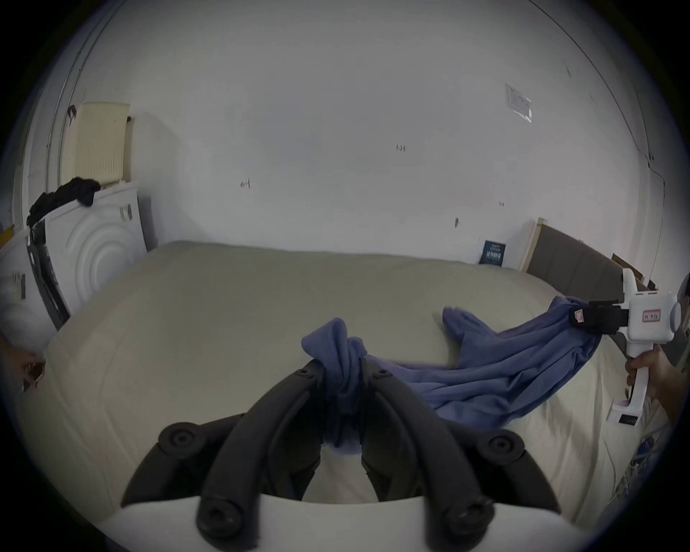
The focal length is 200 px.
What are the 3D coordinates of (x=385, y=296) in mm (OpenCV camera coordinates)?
(110, 54, 549)

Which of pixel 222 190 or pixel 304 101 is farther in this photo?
pixel 222 190

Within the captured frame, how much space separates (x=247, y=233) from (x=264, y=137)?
0.43 metres

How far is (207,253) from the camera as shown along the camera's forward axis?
69.3 centimetres

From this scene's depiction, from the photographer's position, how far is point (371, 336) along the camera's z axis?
405mm

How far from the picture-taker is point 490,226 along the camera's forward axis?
88.9 cm

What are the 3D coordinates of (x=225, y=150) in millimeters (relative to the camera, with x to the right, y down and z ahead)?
(-520, -552, 675)

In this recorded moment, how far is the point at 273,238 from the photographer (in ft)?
2.86

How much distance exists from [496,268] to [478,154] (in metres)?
0.59

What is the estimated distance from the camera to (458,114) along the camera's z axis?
634 mm

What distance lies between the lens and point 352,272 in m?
0.67

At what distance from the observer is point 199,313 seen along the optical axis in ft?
1.28

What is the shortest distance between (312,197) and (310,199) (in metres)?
0.01

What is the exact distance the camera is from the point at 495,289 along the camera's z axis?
0.66m

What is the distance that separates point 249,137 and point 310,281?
673mm

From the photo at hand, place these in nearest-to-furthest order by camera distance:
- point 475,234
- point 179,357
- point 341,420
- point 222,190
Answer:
point 341,420 → point 179,357 → point 222,190 → point 475,234

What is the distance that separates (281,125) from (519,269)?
152.8 centimetres

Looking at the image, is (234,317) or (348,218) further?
(348,218)

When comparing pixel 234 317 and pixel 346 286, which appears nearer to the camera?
pixel 234 317

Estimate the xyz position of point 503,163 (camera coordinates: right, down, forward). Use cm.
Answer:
(80.9, -58.0, 72.9)

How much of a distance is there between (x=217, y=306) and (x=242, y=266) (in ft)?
0.75

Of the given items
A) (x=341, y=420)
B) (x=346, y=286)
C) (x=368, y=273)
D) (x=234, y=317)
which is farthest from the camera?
(x=368, y=273)

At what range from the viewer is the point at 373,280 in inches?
24.78
